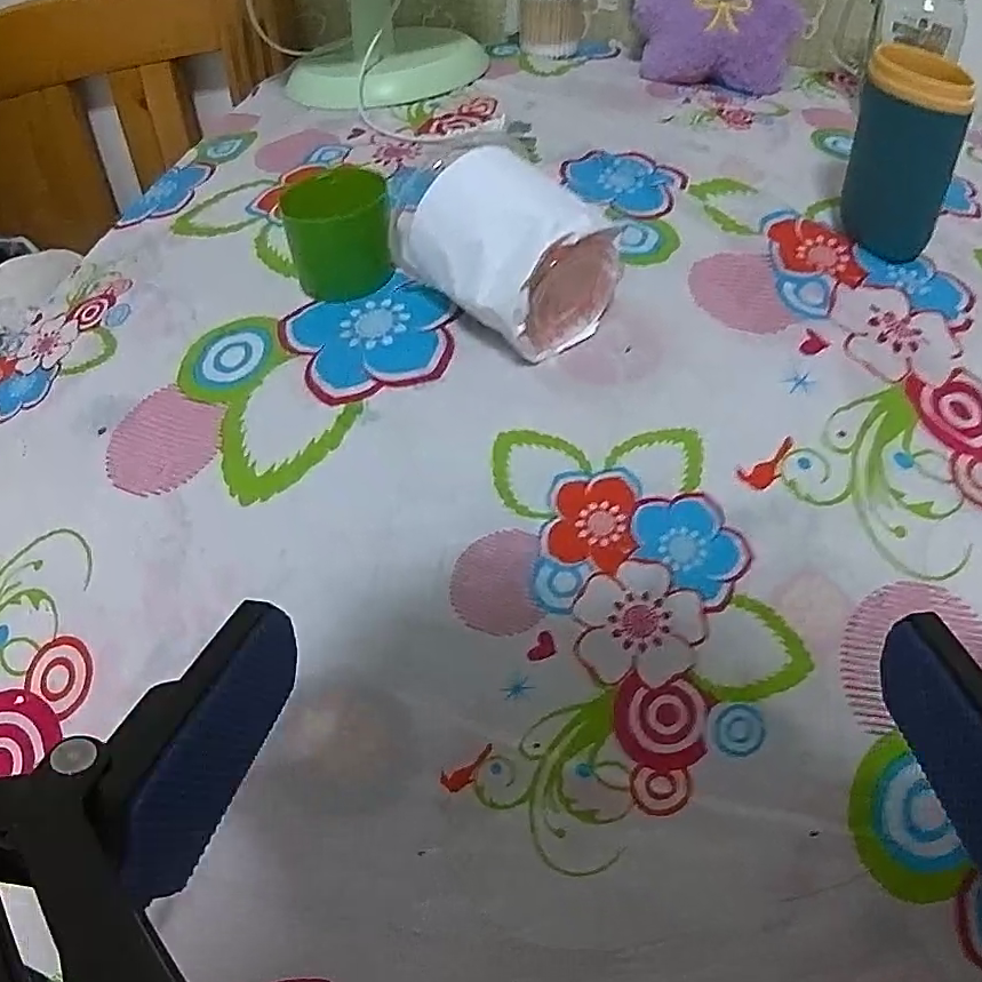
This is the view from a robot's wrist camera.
If you were moving the teal tumbler instead, would you move it right or left, as the camera sees it, to put it dead centre? Answer in JSON. -> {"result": "left"}
If the white roll were slid straight toward the teal tumbler, would it move right or left across the image? Answer in JSON. -> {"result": "right"}
